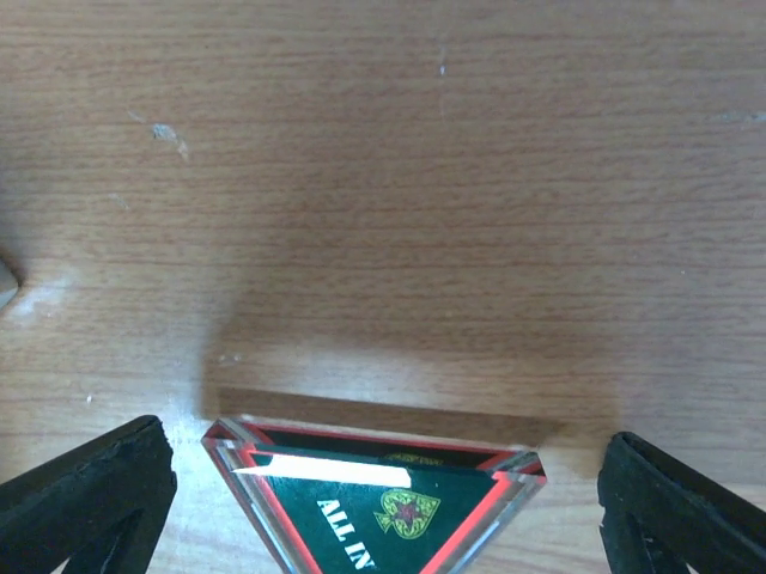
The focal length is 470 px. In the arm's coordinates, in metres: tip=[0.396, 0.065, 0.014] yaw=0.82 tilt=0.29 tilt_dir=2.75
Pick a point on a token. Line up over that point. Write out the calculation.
Token: pixel (383, 513)
Where the gripper would land: (391, 438)
Gap right in the image ~ -0.002 m
Gap up in the image ~ -0.017 m
Image right, in the arm's axes = (cos(yaw), sin(yaw)) = (cos(0.82), sin(0.82)) = (0.682, 0.731)
Image up, in the arm's axes = (-sin(yaw), cos(yaw)) = (-0.731, 0.682)
Move = gap right * image right + gap up * image up = -0.002 * (0.682, 0.731) + (-0.017) * (-0.731, 0.682) = (0.011, -0.013) m
Goal = tip + move = (0.396, 0.065) + (0.011, -0.013) = (0.407, 0.052) m
Distance to move = sqrt(0.011**2 + (-0.013)**2) = 0.017 m
Lined up before the move (within 0.02 m)? 0.017 < 0.02, so yes
